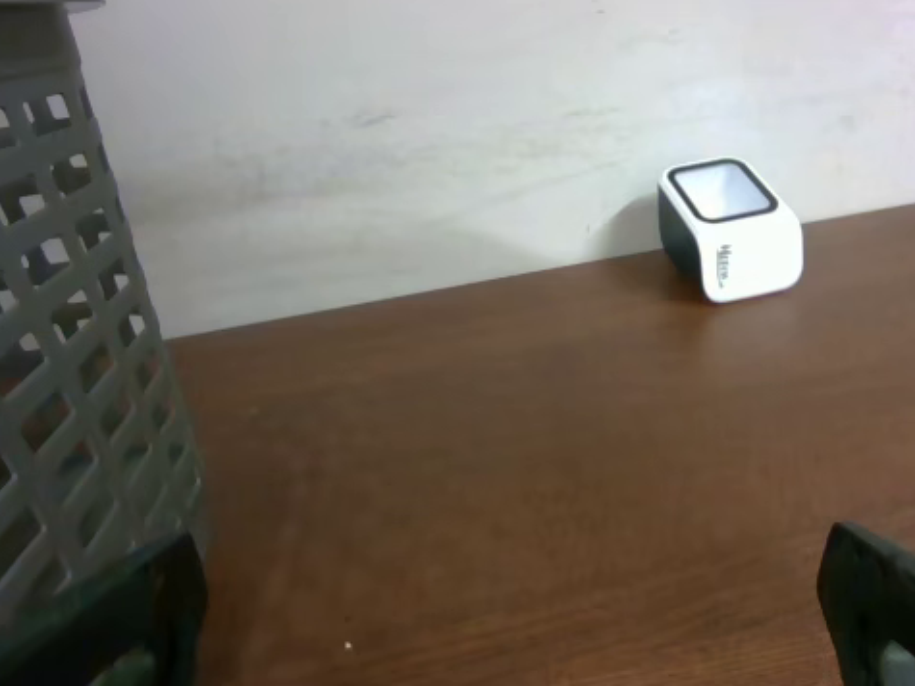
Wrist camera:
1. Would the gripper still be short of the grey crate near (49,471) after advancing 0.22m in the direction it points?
no
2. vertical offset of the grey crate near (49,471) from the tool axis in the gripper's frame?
down 0.066m
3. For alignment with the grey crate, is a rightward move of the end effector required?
no
